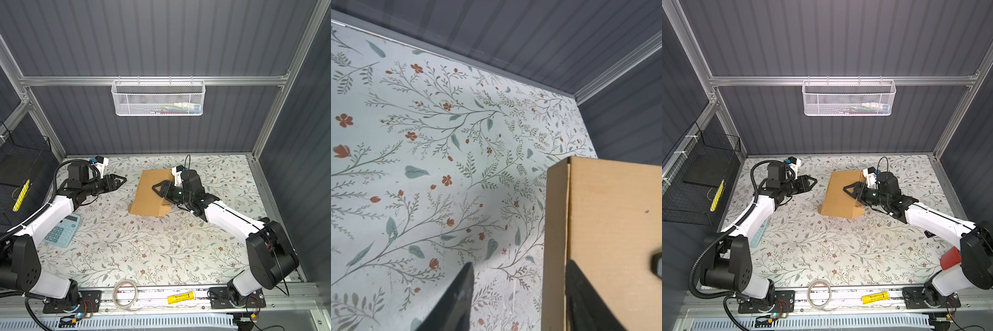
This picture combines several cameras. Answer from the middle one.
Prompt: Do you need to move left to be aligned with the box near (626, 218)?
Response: Nope.

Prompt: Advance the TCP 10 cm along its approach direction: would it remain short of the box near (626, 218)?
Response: Nope.

